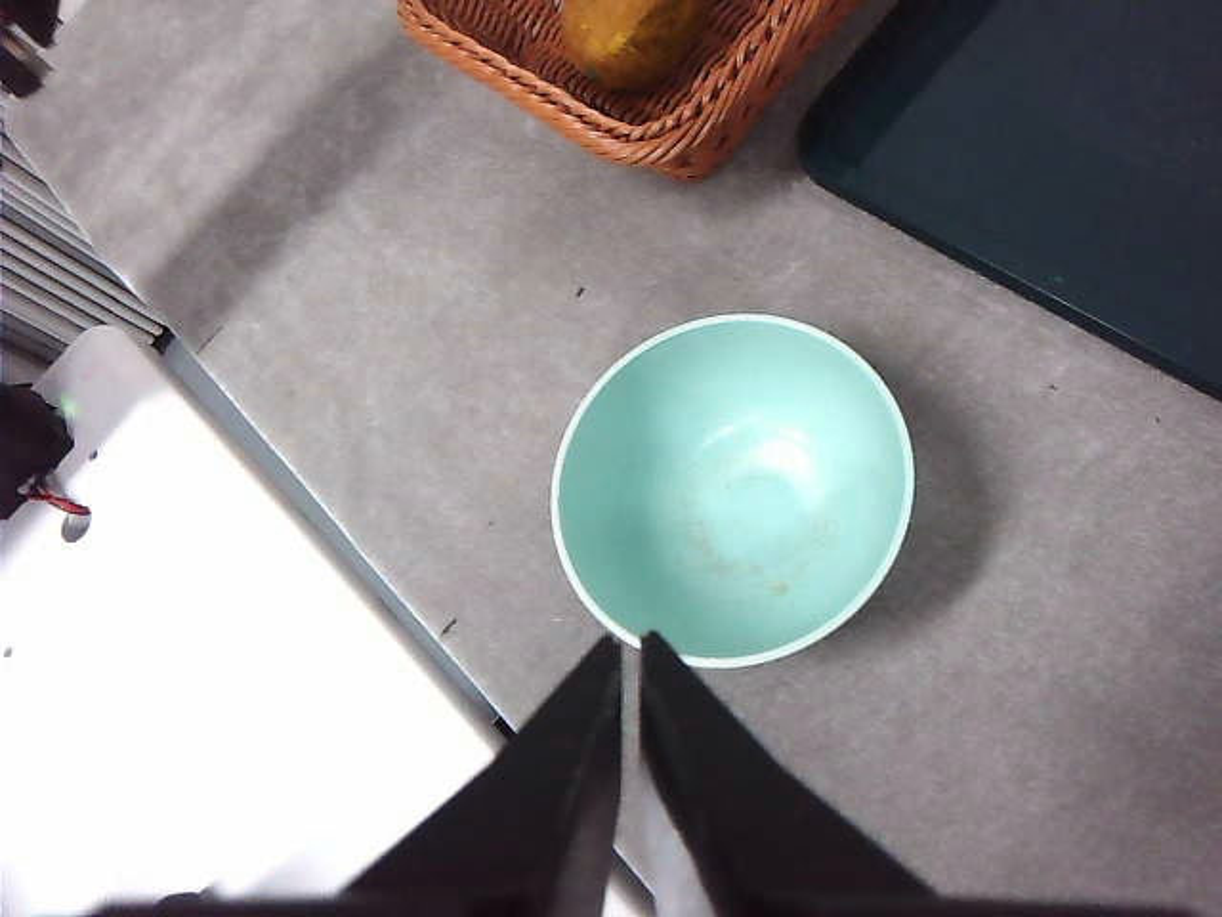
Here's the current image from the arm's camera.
How much distance separates the camera from the tray at [1049, 153]? Answer in a sentence.
The camera is separated from the tray at [1049, 153] by 0.334 metres.

i wonder if the bowl at [736, 490] is wider than 0.06 metres
yes

So how far away from us is the bowl at [736, 490] in this picture? Answer in a sentence.
The depth of the bowl at [736, 490] is 0.334 metres.

I'd like to know the distance between the tray at [1049, 153] and the bowl at [736, 490]. Answer in a sentence.
A straight line from the tray at [1049, 153] to the bowl at [736, 490] would be 0.177 metres long.

